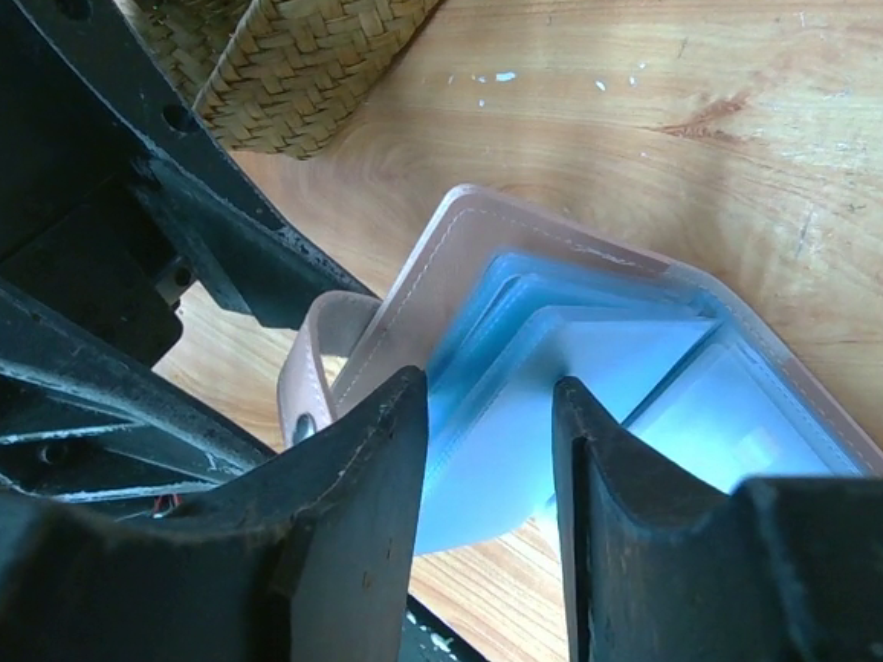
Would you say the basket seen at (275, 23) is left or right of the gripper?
Left, no doubt.

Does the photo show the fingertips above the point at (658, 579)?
Yes.

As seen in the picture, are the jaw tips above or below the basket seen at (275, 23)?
The jaw tips appear below the basket seen at (275, 23) in the picture.

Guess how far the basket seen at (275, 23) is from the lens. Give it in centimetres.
It's roughly 20.4 centimeters from the lens.

